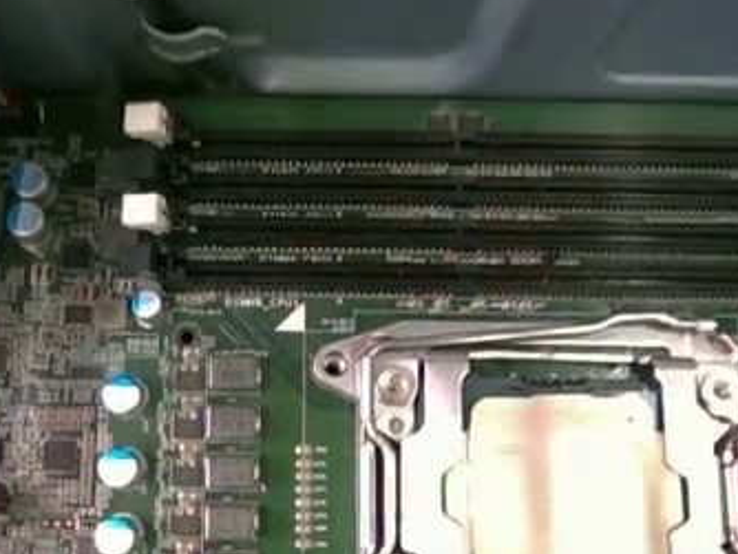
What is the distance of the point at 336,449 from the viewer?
0.608 feet

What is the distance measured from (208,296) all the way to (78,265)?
0.097 feet

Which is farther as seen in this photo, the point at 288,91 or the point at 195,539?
the point at 288,91

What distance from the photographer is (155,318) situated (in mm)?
183

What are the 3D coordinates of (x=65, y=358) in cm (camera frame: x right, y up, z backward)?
(-6.6, -1.8, -18.4)

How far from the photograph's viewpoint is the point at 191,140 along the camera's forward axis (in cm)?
19.2

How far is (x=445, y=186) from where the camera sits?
200mm

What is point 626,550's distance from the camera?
0.588 feet

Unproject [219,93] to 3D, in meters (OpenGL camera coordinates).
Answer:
(-0.035, 0.043, -0.203)

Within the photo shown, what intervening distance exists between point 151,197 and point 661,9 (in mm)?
107

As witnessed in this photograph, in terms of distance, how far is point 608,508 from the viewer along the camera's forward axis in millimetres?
181

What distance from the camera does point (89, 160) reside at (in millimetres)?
196

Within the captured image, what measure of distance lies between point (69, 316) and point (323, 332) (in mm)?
56

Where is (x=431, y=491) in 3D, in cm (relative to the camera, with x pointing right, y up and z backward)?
(1.3, -4.4, -18.0)

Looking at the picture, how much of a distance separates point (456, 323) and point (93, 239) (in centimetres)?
8.2

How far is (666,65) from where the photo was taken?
0.655ft

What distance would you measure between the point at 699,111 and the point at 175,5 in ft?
0.397

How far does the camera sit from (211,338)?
18.9cm

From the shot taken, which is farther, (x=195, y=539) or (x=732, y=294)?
(x=732, y=294)

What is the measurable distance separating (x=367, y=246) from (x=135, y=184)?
0.053 metres

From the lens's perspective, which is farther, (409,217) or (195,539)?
(409,217)
